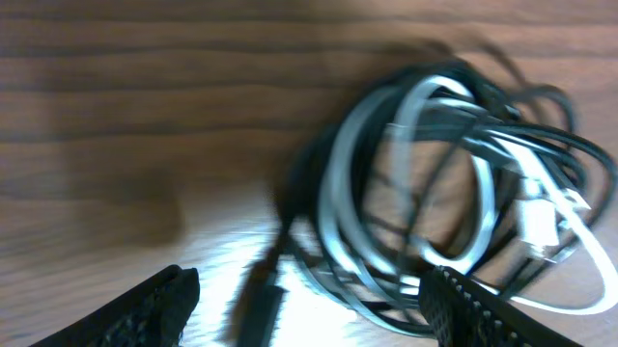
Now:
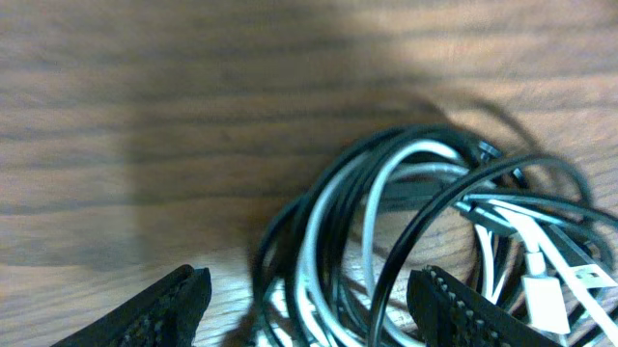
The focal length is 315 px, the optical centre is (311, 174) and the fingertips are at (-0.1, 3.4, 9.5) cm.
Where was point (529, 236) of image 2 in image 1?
[526, 165]
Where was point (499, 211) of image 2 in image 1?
[502, 143]
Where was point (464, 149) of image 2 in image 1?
[473, 86]
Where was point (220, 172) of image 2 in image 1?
[243, 101]
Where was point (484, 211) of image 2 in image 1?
[488, 144]
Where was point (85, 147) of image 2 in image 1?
[95, 72]
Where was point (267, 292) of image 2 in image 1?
[293, 225]
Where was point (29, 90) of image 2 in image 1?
out of view
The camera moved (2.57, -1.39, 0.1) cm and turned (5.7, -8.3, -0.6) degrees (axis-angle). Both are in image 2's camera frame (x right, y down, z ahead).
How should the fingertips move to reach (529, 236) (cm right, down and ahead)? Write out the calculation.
Same point in image 1: (526, 165)
Lens distortion: small
Corrected for the turn = (526, 165) rotated by (-5.7, 8.3, 0.6) degrees = (601, 200)
Disparity in x = 601 - 529 = 72 px
Pixels from centre = 601 - 311 = 290 px
Depth = (focal length * move right - pixels from centre * move ahead) / disparity = (315 * 2.57 - 290 * 0.1) / 72 = (809.55 - 29) / 72 = 780.55 / 72 = 10.8 cm
Right of the camera = (x - centre x) * depth / focal length = (529 - 311) * 10.8 / 315 = 7.5 cm
Down from the camera = (y - centre y) * depth / focal length = (236 - 174) * 10.8 / 315 = 2.1 cm
Offset = (right, down, depth) - fingertips = (7.5, 2.1, 10.8) - (-0.1, 3.4, 9.5) = (7.6, -1.3, 1.3) cm
Between the fingers? no
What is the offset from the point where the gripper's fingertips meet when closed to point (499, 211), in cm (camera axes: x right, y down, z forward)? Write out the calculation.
Same point in image 1: (502, 143)
Lens distortion: small
Corrected for the turn = (502, 143) rotated by (-5.7, 8.3, 0.6) degrees = (570, 175)
Disparity in x = 570 - 499 = 71 px
Pixels from centre = 570 - 311 = 259 px
Depth = (focal length * move right - pixels from centre * move ahead) / disparity = (315 * 2.57 - 259 * 0.1) / 71 = (809.55 - 25.9) / 71 = 783.65 / 71 = 11.0 cm
Right of the camera = (x - centre x) * depth / focal length = (499 - 311) * 11.0 / 315 = 6.6 cm
Down from the camera = (y - centre y) * depth / focal length = (211 - 174) * 11.0 / 315 = 1.3 cm
Offset = (right, down, depth) - fingertips = (6.6, 1.3, 11.0) - (-0.1, 3.4, 9.5) = (6.7, -2.1, 1.5) cm
Between the fingers? no
